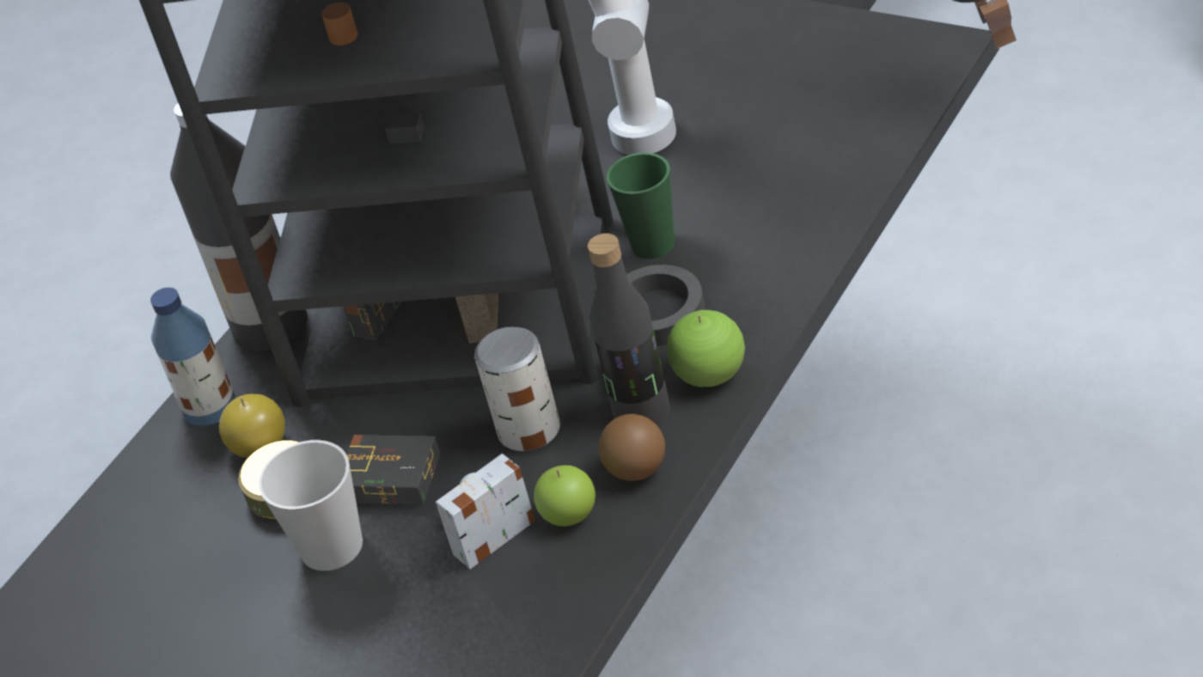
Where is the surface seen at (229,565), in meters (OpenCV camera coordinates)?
(-0.377, 0.230, 2.258)

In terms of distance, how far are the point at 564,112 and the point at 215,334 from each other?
3.614 ft

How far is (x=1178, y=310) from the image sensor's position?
3.27 meters

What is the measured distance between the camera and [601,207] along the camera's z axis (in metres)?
2.52

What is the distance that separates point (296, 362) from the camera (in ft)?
7.81

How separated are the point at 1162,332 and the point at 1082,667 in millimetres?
626

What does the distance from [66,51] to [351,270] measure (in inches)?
85.70

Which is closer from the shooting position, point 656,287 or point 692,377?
point 692,377

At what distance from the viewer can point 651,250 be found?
247.9 centimetres

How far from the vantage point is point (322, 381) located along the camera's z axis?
241.3cm

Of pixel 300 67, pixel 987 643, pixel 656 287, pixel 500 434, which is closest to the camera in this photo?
pixel 300 67

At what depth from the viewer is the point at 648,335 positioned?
222.4cm

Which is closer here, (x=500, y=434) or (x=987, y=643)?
(x=500, y=434)

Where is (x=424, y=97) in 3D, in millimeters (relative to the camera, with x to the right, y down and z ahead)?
(-183, -250, 2311)

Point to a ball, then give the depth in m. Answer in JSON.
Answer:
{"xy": [632, 447], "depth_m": 2.200}

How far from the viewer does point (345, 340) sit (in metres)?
2.46

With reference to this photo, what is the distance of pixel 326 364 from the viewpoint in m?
2.43

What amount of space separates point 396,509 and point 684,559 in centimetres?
88.2

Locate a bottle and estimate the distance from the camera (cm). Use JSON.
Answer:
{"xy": [189, 359], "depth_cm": 235.4}
